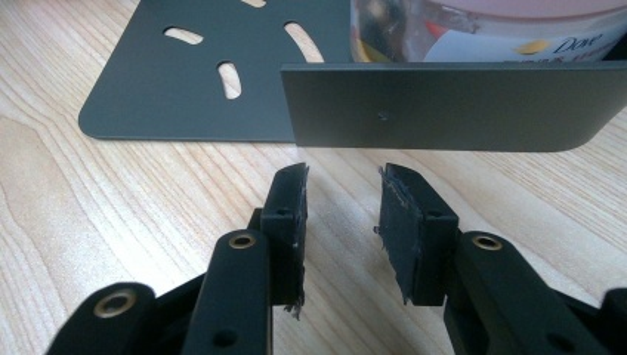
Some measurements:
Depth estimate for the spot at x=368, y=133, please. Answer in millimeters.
Around 117 millimeters
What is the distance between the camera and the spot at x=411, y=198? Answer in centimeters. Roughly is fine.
Around 7 centimeters
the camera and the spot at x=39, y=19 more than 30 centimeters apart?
No
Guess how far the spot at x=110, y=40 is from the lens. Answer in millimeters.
Around 173 millimeters
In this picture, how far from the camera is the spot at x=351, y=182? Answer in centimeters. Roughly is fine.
Around 12 centimeters
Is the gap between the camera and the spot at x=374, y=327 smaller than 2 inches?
No
